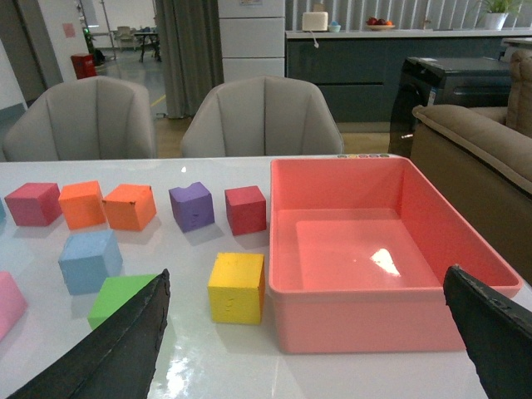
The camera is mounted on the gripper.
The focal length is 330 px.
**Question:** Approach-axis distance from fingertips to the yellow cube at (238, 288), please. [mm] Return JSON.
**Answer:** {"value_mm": 200}

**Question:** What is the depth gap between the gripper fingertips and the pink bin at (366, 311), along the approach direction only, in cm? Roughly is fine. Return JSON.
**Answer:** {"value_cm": 15}

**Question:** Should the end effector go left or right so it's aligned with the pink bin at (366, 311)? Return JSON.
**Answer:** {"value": "right"}

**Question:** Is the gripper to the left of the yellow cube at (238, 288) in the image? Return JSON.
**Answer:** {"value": false}

